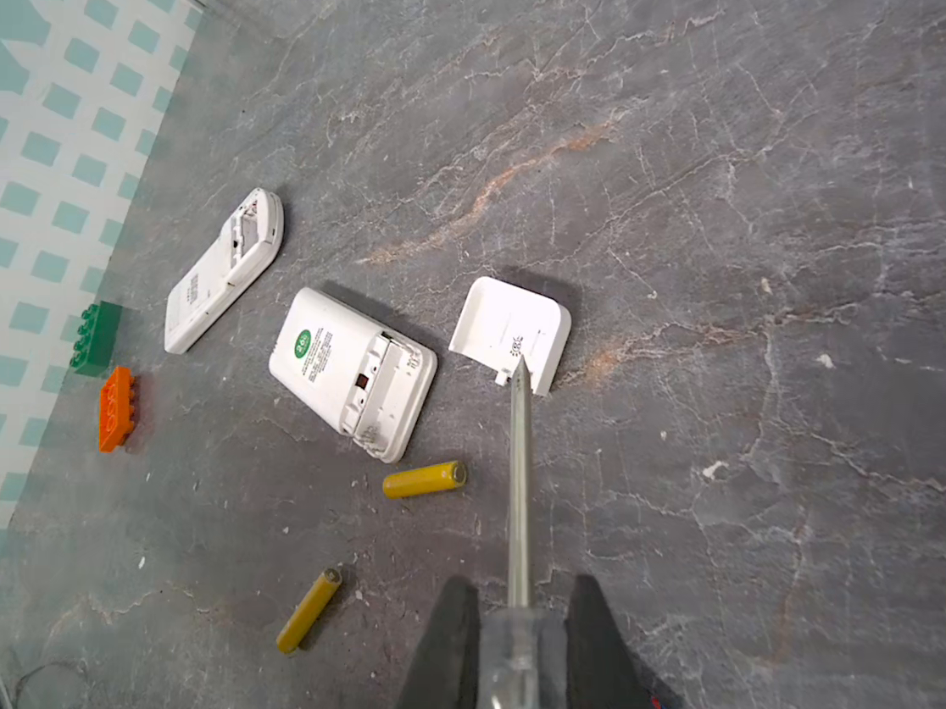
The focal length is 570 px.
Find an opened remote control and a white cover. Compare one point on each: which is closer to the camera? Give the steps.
Opened remote control: pixel (353, 373), depth: about 28.7 cm
White cover: pixel (514, 330), depth: about 25.1 cm
Depths: 25.1 < 28.7
Closer: white cover
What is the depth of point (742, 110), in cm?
21.7
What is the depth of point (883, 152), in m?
0.18
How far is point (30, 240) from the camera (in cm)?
67.3
